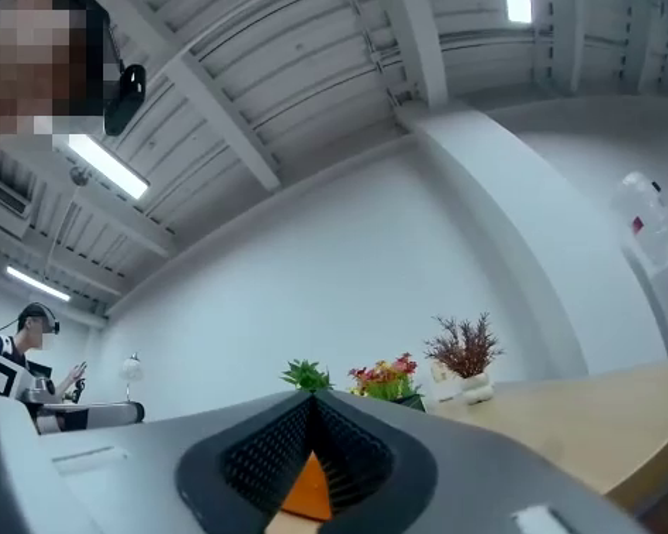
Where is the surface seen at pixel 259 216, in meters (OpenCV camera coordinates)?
(-0.738, -0.509, 2.031)

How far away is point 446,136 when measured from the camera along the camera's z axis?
1324 mm

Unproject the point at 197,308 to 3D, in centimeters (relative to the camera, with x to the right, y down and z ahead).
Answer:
(-135.7, 39.6, 184.0)

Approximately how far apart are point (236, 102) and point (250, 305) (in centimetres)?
176.2

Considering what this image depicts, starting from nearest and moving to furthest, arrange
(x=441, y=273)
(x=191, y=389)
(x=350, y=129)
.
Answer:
(x=441, y=273), (x=191, y=389), (x=350, y=129)

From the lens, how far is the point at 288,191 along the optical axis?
1.934 meters

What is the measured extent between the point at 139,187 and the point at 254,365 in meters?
1.709

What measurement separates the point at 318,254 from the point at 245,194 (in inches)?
50.43

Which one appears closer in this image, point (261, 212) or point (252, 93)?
point (252, 93)

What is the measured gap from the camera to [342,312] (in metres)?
1.317

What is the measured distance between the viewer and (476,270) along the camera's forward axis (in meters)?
1.102

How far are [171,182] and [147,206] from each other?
51.2 cm

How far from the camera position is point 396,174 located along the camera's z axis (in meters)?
1.650

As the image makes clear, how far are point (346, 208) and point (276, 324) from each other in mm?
1037

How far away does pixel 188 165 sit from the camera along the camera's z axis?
1.809 meters

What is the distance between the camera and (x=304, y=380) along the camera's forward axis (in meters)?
0.724

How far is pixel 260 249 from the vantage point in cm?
182.9

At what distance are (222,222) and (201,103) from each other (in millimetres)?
1194

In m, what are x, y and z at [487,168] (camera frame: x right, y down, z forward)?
(0.901, -0.586, 1.067)

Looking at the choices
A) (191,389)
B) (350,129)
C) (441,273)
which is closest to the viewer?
(441,273)

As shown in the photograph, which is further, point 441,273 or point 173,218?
point 173,218

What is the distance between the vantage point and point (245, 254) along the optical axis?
1873mm

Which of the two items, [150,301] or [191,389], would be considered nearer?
[191,389]
